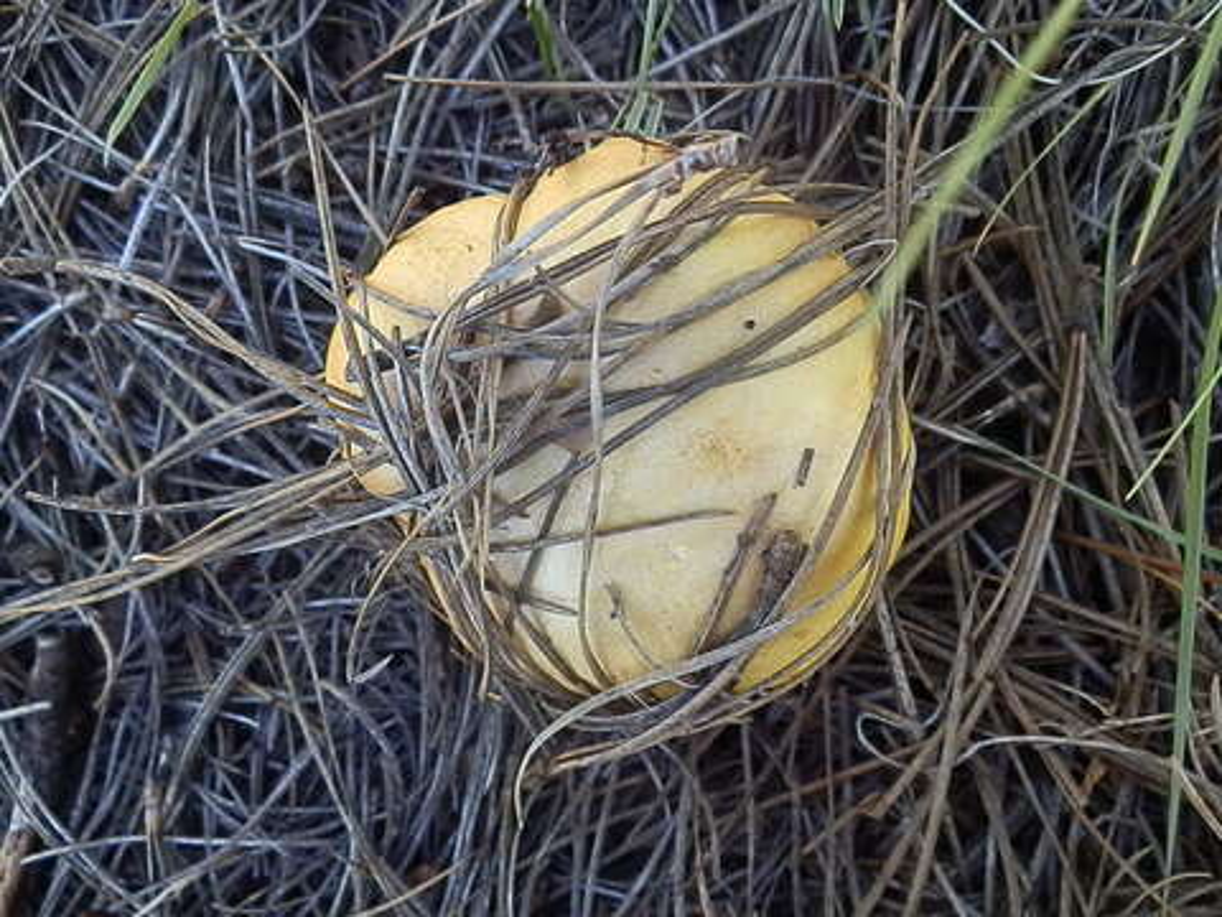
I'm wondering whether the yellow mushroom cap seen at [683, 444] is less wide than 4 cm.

No

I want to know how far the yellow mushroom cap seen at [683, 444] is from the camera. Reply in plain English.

About 27.8 cm from the camera.

